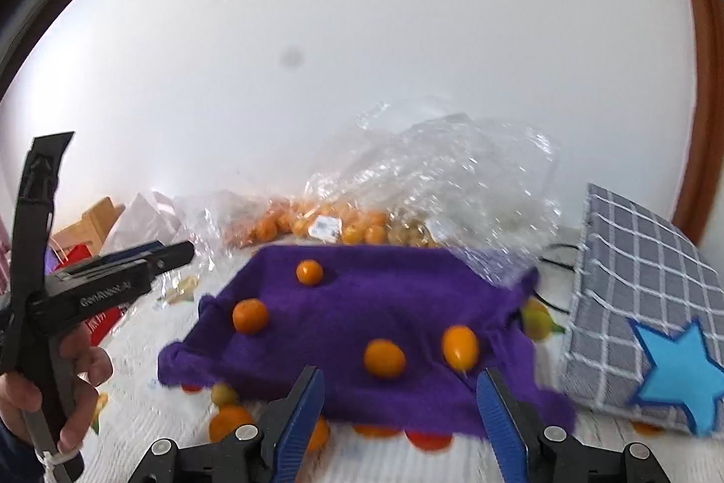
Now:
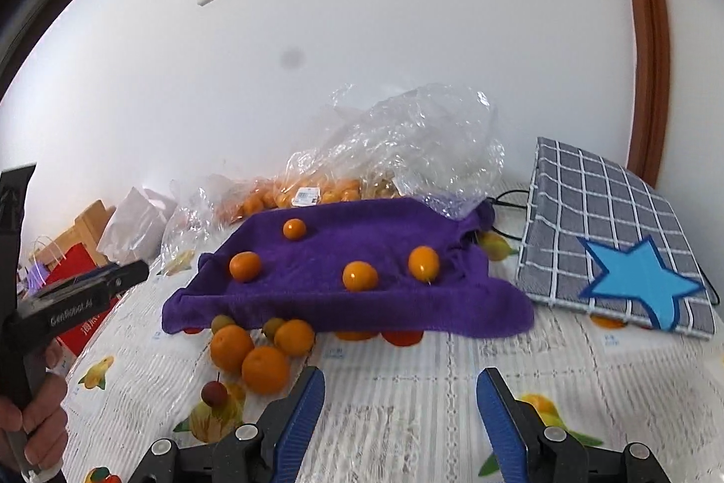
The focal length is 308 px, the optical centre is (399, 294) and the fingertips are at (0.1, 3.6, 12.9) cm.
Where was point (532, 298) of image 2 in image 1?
[576, 401]
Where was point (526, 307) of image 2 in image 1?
[571, 417]
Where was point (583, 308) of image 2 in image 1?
[628, 417]
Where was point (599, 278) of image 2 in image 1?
[647, 376]
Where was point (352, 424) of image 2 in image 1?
out of view
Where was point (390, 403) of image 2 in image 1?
out of view
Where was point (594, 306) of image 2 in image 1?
[639, 415]
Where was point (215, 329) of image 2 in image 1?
[215, 402]
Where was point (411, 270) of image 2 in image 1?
[445, 355]
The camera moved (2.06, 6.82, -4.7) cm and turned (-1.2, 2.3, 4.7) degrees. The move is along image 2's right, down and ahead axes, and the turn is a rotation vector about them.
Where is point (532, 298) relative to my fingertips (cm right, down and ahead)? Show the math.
In image 1: (576, 401)
Lens distortion: too large to triangulate
Depth ~ 26.7 cm
Right of the camera ~ 12.3 cm
Down from the camera ~ 0.3 cm
Offset = (right, down, depth) - fingertips = (12.3, 0.3, 26.7) - (0.1, 3.6, 12.9) = (12.2, -3.3, 13.8) cm
Would closing now pinch that exact spot? no
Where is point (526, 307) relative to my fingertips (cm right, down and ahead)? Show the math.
In image 1: (571, 417)
Lens distortion: too large to triangulate
Depth ~ 25.2 cm
Right of the camera ~ 11.0 cm
Down from the camera ~ 1.1 cm
Offset = (right, down, depth) - fingertips = (11.0, 1.1, 25.2) - (0.1, 3.6, 12.9) = (10.9, -2.5, 12.3) cm
Would closing now pinch that exact spot? no
